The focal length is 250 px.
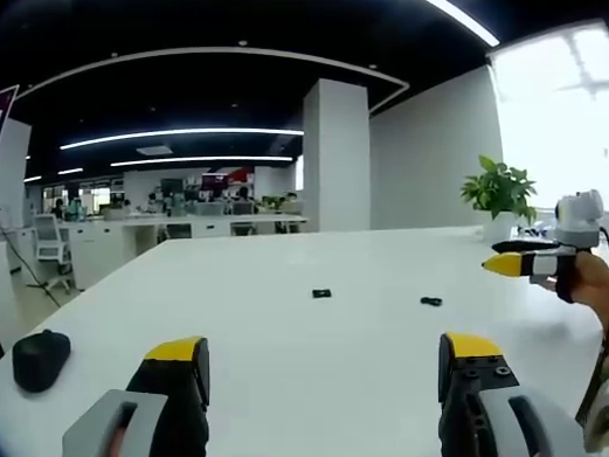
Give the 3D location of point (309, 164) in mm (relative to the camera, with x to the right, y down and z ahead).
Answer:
(58, -847, 3197)

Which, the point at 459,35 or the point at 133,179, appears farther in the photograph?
the point at 133,179

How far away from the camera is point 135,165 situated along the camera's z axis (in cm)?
481.9

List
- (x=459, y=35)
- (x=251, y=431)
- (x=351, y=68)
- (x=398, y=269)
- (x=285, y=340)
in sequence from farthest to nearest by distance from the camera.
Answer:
(x=351, y=68)
(x=459, y=35)
(x=398, y=269)
(x=285, y=340)
(x=251, y=431)

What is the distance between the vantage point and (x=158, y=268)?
51.2 centimetres

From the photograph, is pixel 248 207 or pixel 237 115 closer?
pixel 248 207

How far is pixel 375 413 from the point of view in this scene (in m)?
0.127

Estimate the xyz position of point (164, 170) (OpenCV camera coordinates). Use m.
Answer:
(-3.291, -1.345, 5.016)

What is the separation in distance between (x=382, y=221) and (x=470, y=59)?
284.6cm

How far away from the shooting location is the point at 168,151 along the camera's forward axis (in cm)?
481.6

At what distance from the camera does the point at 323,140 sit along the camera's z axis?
9.569 feet

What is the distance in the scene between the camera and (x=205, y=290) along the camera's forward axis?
15.20 inches

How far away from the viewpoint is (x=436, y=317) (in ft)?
0.881

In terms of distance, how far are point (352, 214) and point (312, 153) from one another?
94.0 centimetres

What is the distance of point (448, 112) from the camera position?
8.117 ft

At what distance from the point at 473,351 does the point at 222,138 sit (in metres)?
5.459

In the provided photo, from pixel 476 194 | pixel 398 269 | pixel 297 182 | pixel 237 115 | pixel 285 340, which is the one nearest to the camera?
pixel 285 340

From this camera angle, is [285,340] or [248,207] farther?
[248,207]

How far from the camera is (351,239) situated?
0.924 meters

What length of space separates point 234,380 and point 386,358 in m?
0.134

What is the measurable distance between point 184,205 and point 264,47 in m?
2.115

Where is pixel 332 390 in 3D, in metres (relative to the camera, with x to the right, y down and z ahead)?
(0.020, 0.122, 0.156)

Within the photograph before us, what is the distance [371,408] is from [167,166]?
6.079 metres
